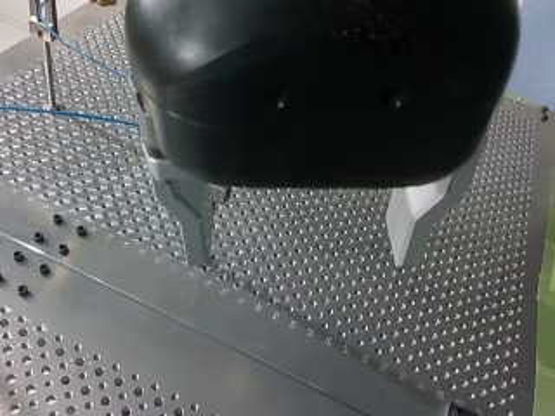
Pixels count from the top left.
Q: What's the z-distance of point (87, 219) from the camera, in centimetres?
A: 57.9 cm
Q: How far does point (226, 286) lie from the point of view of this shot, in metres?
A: 0.559 m
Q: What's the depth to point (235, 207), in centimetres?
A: 64.3 cm
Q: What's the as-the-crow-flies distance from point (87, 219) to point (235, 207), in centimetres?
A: 17.1 cm
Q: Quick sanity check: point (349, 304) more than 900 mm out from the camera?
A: no
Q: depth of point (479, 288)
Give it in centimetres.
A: 64.1 cm
